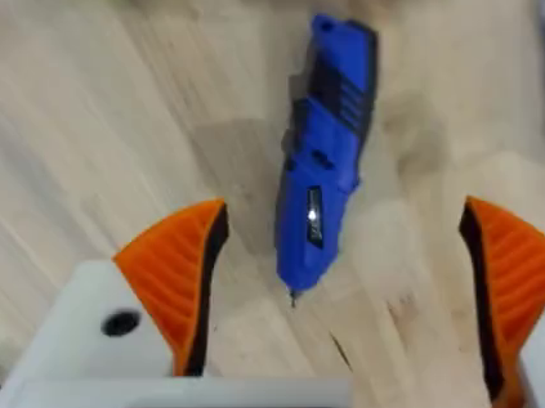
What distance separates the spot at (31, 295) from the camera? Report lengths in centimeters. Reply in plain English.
Relative to the camera, the spot at (31, 295) sits at a depth of 39.6cm.
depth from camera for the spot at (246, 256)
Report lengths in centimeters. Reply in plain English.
Looking through the camera, the spot at (246, 256) is about 39.3cm away.
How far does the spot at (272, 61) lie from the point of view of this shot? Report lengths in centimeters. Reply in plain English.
The camera sees the spot at (272, 61) at a depth of 31.6cm.
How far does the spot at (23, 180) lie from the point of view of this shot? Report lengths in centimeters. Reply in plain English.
The distance between the lens and the spot at (23, 180) is 35.0cm.
